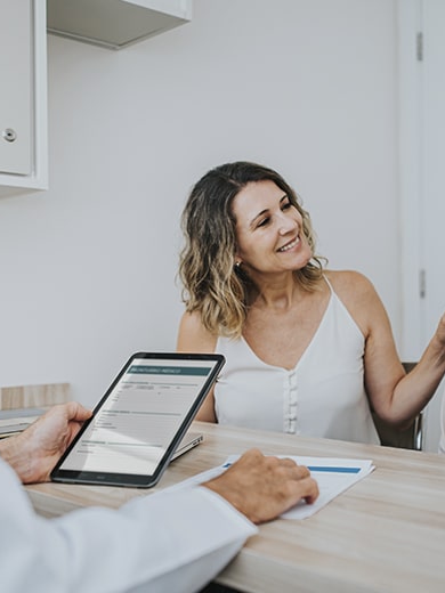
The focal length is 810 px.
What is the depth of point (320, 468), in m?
1.203
